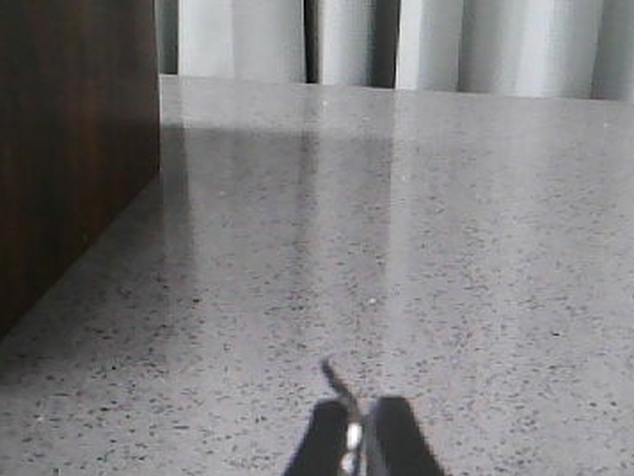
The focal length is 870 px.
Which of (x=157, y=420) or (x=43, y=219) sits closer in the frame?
(x=157, y=420)

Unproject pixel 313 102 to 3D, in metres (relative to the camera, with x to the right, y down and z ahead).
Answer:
(-0.003, -0.106, 0.679)

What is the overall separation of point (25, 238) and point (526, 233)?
241 mm

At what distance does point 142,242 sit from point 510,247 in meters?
0.178

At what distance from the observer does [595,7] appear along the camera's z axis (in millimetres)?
693

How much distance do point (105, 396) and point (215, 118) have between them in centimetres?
35.6

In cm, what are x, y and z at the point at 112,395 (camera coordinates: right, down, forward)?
(-6.9, 5.3, 30.0)

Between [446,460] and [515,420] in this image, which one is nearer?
[446,460]

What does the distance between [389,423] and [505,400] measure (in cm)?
20.3

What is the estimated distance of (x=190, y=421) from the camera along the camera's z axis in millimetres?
287

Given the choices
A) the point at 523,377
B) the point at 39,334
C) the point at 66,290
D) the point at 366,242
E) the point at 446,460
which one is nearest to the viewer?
the point at 446,460

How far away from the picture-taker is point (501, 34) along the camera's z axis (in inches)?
28.11

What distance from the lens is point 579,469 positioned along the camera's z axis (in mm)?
266

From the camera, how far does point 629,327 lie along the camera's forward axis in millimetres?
350

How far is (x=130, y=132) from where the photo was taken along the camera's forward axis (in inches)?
18.07

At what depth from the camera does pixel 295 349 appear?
13.02 inches

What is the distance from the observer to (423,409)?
0.970 feet

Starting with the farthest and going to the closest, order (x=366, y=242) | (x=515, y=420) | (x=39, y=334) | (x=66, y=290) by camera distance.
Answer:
1. (x=366, y=242)
2. (x=66, y=290)
3. (x=39, y=334)
4. (x=515, y=420)

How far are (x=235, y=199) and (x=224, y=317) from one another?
0.135 meters

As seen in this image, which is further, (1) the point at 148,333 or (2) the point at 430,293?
(2) the point at 430,293

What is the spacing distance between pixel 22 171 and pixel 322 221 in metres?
0.164

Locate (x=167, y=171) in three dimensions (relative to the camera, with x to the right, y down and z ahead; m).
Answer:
(-0.088, -0.039, 0.518)

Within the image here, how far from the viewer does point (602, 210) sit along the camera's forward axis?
47.9cm
